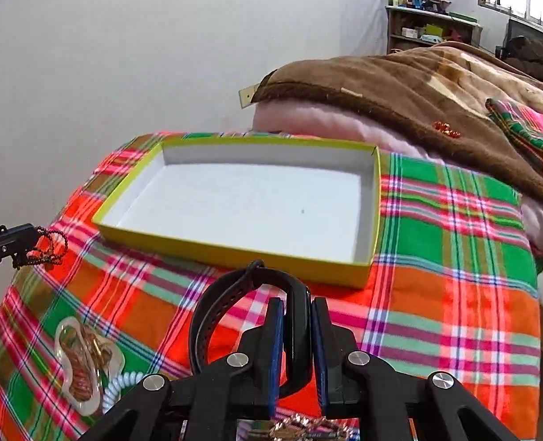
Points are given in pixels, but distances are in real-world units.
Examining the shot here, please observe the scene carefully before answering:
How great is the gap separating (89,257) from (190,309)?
6.09 inches

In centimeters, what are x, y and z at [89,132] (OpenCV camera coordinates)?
(-63.5, -31.3, 76.3)

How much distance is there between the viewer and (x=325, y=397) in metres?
0.062

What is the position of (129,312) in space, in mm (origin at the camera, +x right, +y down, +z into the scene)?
(-123, 75, 202)

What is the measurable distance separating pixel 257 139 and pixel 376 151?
0.131 m

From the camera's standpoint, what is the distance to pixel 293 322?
0.103 m

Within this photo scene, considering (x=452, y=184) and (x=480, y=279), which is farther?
(x=452, y=184)

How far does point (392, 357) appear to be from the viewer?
0.486 feet

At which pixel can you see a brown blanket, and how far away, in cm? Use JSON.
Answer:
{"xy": [452, 100], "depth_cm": 45.8}

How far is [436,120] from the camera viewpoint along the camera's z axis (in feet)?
1.369

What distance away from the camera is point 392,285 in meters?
0.185

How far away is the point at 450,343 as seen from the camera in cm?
14.4

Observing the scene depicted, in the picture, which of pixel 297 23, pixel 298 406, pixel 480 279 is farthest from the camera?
pixel 297 23

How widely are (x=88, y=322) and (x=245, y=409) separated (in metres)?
0.217

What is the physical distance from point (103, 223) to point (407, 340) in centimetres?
28.5

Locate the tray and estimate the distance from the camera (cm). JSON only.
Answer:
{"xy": [234, 253], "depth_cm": 19.8}

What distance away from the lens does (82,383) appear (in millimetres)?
149

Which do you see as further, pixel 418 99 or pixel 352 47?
pixel 352 47

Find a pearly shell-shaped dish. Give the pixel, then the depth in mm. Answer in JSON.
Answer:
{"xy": [84, 366], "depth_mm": 164}

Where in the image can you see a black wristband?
[252,295]

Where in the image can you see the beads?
(48, 246)

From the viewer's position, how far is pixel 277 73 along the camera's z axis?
0.516 metres
